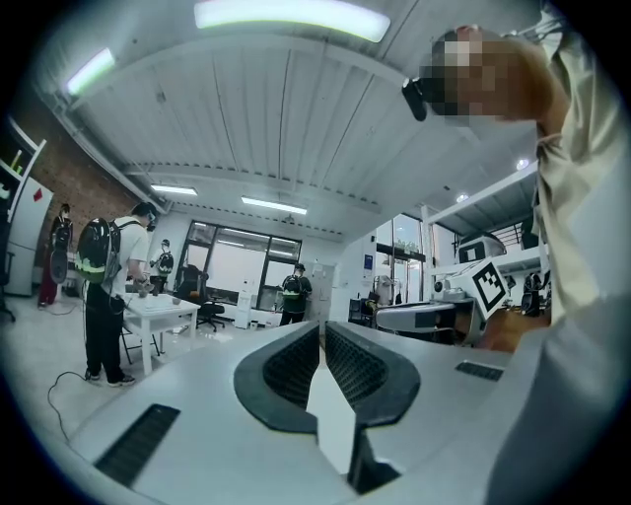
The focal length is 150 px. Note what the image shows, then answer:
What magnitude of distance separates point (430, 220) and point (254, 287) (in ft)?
14.425

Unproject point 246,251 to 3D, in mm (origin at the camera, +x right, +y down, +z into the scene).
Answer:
(-2223, 13, 4338)

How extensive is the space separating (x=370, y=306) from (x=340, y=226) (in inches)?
93.63

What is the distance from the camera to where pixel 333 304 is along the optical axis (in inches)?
152.14

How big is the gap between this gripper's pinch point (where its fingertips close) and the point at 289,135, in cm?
219.6

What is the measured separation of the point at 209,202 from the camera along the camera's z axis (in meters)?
3.555

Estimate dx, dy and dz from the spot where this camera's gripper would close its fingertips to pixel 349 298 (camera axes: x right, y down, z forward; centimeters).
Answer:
(83.9, 127.6, 387.9)

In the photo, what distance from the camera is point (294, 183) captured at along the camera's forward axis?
2.442 meters

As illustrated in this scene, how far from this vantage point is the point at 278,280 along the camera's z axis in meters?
4.349

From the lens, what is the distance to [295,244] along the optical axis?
4.682 metres

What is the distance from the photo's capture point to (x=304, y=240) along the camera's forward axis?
15.221 feet

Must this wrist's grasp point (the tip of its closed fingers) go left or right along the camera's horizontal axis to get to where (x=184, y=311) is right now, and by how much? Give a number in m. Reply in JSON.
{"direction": "left", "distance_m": 1.421}

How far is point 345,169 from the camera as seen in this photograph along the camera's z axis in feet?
6.912

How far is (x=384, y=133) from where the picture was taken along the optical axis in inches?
55.60

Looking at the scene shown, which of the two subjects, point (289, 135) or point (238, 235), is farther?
point (238, 235)

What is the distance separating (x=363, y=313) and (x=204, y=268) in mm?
4843

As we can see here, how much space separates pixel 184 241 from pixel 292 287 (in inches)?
154.84

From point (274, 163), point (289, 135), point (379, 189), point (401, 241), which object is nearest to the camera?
point (289, 135)

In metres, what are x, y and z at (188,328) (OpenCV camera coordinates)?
(-2.575, 1.553, 2.190)

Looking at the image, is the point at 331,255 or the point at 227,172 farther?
the point at 331,255

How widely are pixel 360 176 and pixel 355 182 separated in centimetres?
18.0

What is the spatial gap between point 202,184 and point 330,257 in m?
3.976

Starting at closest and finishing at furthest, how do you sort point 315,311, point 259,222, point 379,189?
point 379,189, point 315,311, point 259,222

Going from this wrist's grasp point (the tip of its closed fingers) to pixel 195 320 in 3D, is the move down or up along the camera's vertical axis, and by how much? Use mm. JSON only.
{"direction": "down", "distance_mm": 776}

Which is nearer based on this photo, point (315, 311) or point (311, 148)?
point (311, 148)

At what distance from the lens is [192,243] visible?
393.6 cm

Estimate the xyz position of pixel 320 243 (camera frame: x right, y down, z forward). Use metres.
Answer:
(0.061, -0.238, 4.708)
